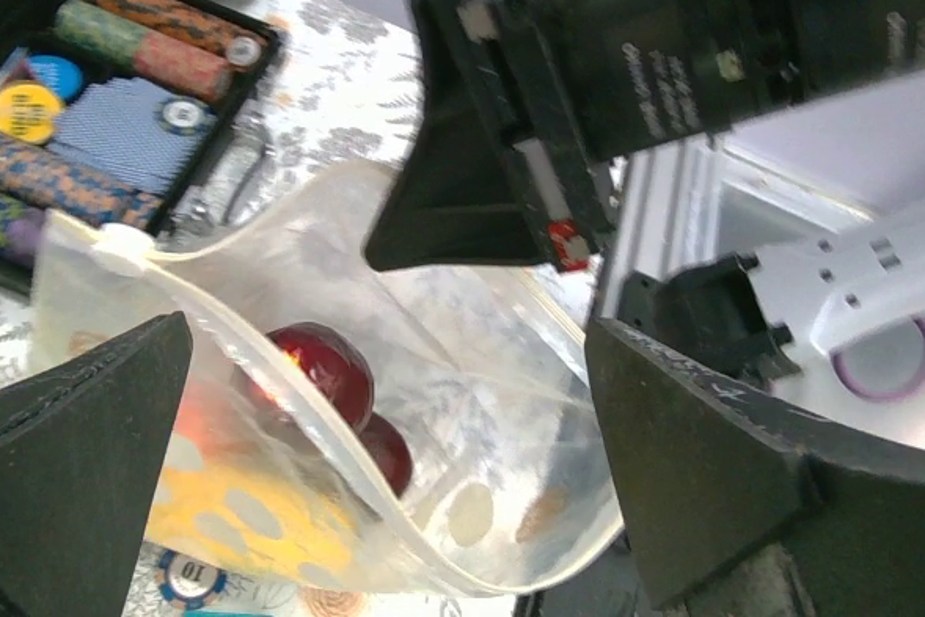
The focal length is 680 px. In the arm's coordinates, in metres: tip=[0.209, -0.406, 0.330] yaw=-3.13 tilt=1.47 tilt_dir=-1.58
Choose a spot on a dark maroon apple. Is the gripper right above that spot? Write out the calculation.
Dark maroon apple: at (333, 365)
Going straight down, the gripper lands at: (341, 425)
Gap right in the image ≈ 0.010 m
Gap up in the image ≈ 0.067 m
Image right, in the arm's axes = (cos(yaw), sin(yaw)) = (cos(-3.13), sin(-3.13)) = (-1.000, -0.012)
Image up, in the arm's axes = (-sin(yaw), cos(yaw)) = (0.012, -1.000)
Move = gap right · image right + gap up · image up = 0.010 · (-1.000, -0.012) + 0.067 · (0.012, -1.000) = (-0.009, -0.067) m
Target = tip + move = (0.209, -0.406) + (-0.009, -0.067) = (0.200, -0.473) m
Length of the move = √((-0.009)² + (-0.067)²) = 0.068 m
Lined up (within 0.02 m)? 0.068 ≥ 0.02, so no
